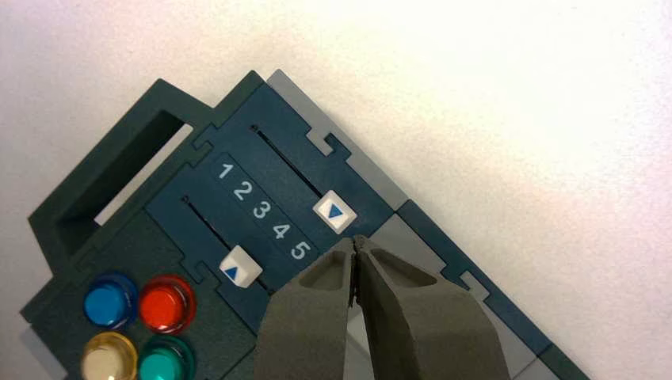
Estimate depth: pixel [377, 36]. Roughly 267 millimeters from the viewpoint.
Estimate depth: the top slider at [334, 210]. Roughly 169 millimeters from the viewpoint.
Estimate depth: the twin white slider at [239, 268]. Roughly 167 millimeters from the viewpoint.
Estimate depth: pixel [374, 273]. Roughly 103 millimeters from the viewpoint.
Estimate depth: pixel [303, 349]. Roughly 69 millimeters from the viewpoint.
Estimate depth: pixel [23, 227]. Roughly 287 millimeters from the viewpoint.
